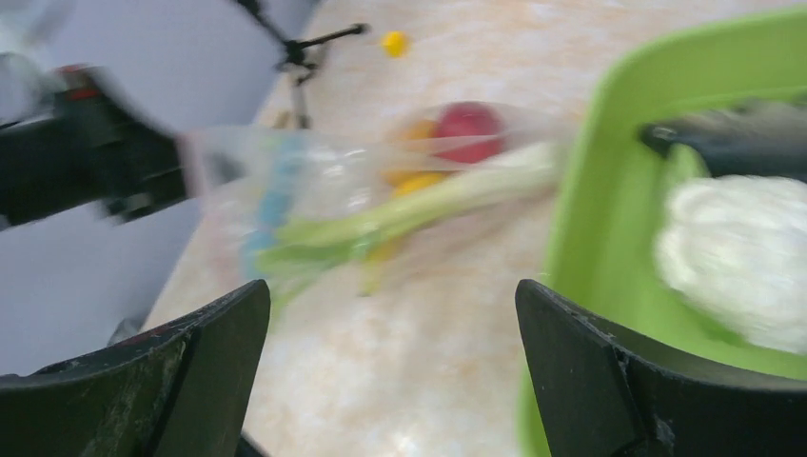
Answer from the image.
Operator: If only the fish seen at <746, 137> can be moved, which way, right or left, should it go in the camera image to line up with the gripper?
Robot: left
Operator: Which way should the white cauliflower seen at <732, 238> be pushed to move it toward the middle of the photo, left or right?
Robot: left
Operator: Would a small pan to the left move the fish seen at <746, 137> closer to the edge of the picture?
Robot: yes
